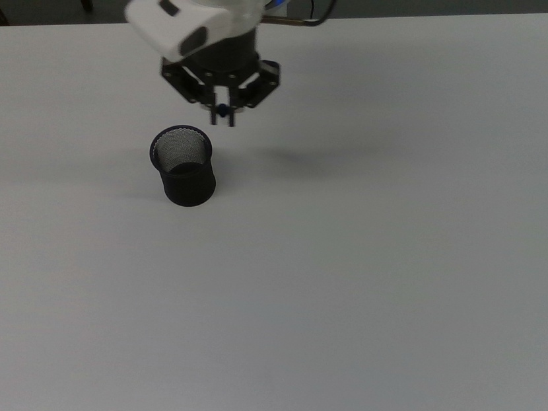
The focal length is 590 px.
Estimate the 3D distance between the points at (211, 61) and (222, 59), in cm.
1.2
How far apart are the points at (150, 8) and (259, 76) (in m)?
0.163
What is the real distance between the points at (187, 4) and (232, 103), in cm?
17.9
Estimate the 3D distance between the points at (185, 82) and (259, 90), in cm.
8.3
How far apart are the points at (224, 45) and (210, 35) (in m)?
0.036
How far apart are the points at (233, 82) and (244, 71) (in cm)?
1.7
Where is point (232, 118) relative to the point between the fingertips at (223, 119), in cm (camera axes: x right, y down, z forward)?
1.3, 0.3, -1.9
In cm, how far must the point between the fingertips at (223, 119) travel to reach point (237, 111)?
3.2
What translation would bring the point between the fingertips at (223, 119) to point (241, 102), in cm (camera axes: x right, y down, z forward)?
2.7, -1.2, -4.1
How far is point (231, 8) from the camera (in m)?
0.521
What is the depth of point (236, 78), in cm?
63.6
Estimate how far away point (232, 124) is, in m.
0.724
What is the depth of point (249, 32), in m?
0.573
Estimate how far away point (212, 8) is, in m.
0.513
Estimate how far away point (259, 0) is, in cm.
53.7
